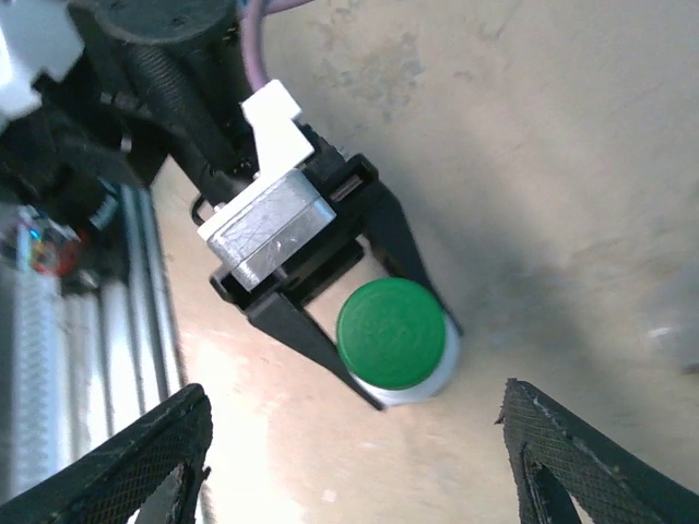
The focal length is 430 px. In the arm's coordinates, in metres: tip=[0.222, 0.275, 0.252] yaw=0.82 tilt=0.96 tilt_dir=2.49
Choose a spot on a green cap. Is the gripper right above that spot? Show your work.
Green cap: pixel (391, 333)
Going straight down, the gripper lands at: (405, 453)
Offset right in the picture ≈ 0.005 m, after correcting for the viewing angle (in raw pixels, the point is left of the landing spot)
Offset up in the picture ≈ 0.030 m
Picture right, in the arm's axes = (cos(yaw), sin(yaw)) = (cos(0.82), sin(0.82)) = (0.682, 0.731)
Picture up, in the arm's axes = (-sin(yaw), cos(yaw)) = (-0.731, 0.682)
Move = offset right × picture right + offset up × picture up = 0.005 × (0.682, 0.731) + 0.030 × (-0.731, 0.682) = (-0.019, 0.024) m
New position = tip + move = (0.222, 0.275) + (-0.019, 0.024) = (0.203, 0.299) m
Length of the move = √((-0.019)² + 0.024²) = 0.031 m
Lined up (within 0.02 m)? 0.031 ≥ 0.02, so no
